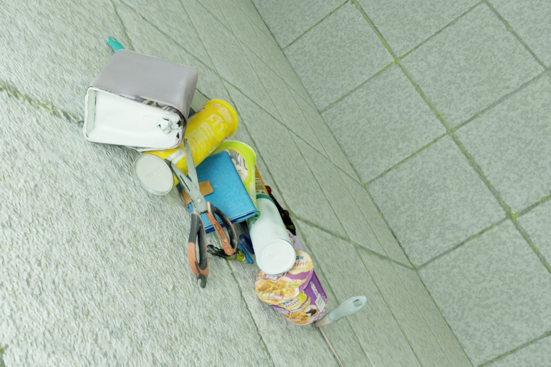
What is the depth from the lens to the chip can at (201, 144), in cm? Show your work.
Opposite edges: (143, 187), (231, 106)
True size across the view ≈ 19.2 cm
Size in pixels = √((231 - 143)² + (187 - 106)²) = 120 px
Focal length ≈ 560 px
Depth = focal length × true size / size in pixels = 560 × 19.2 / 120 = 89.6 cm
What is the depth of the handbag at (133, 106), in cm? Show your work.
Opposite edges: (86, 90), (188, 116)
True size across the view ≈ 16.0 cm
Size in pixels = √((188 - 86)² + (116 - 90)²) = 105 px
Depth = focal length × true size / size in pixels = 560 × 16.0 / 105 = 85.3 cm
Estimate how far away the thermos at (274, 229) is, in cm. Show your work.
Opposite edges: (259, 193), (280, 274)
True size across the view ≈ 15.2 cm
Size in pixels = √((280 - 259)² + (274 - 193)²) = 84 px
Depth = focal length × true size / size in pixels = 560 × 15.2 / 84 = 101.3 cm
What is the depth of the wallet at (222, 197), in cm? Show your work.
Opposite edges: (211, 155), (234, 223)
True size across the view ≈ 12.2 cm
Size in pixels = √((234 - 211)² + (223 - 155)²) = 72 px
Depth = focal length × true size / size in pixels = 560 × 12.2 / 72 = 94.9 cm
